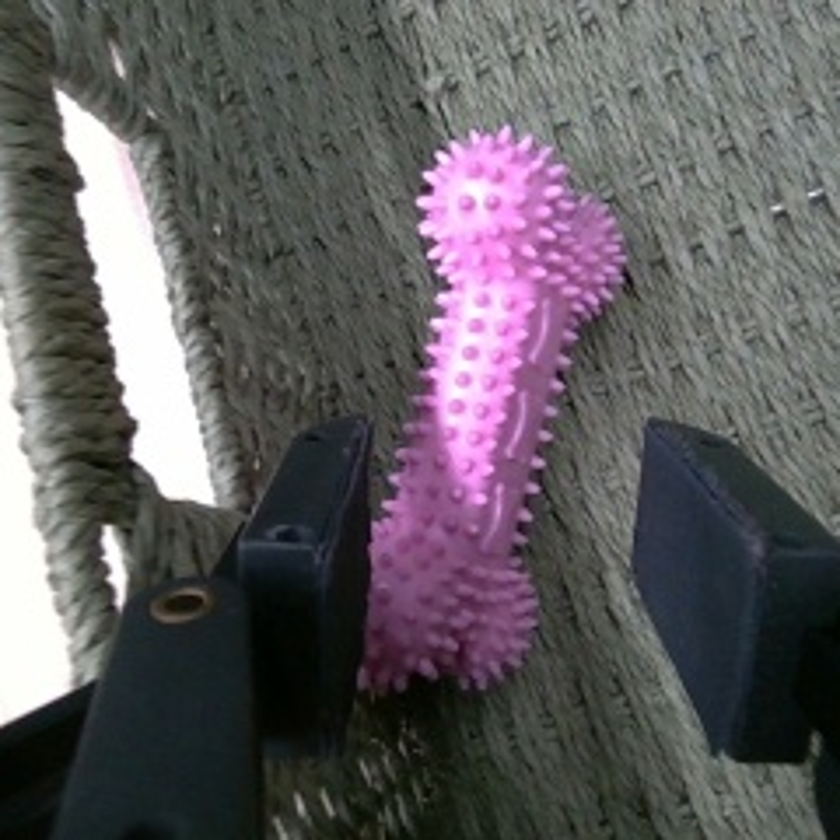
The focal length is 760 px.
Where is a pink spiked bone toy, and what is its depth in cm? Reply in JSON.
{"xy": [526, 236], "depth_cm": 15.2}
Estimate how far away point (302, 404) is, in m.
0.190
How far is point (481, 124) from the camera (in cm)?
21.1
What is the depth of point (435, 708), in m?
0.190
